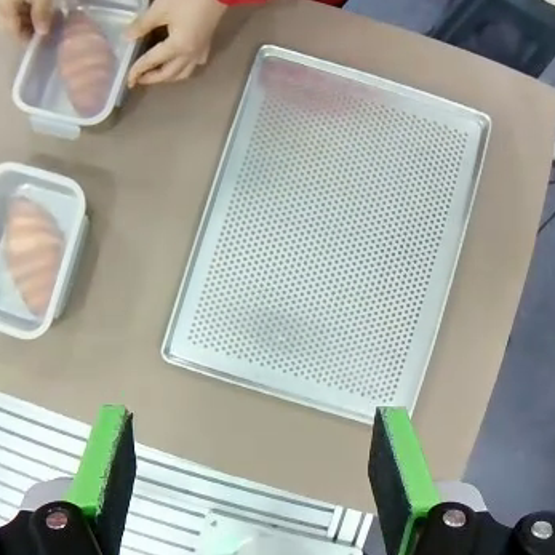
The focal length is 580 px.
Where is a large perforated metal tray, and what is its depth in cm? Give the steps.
Position in the image: (325, 255)
Edges: (281, 398), (380, 78)
Span in the image = sqrt((380 - 281)^2 + (398 - 78)^2) = 335 px
Physical span: about 40.9 cm
Distance = focal length * physical span / span in the image = 580 * 40.9 / 335 = 70.8 cm
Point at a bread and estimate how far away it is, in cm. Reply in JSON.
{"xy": [34, 243], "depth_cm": 64.7}
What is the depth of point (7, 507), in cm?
82.0
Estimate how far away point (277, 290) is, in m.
0.683
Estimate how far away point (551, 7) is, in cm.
116.3
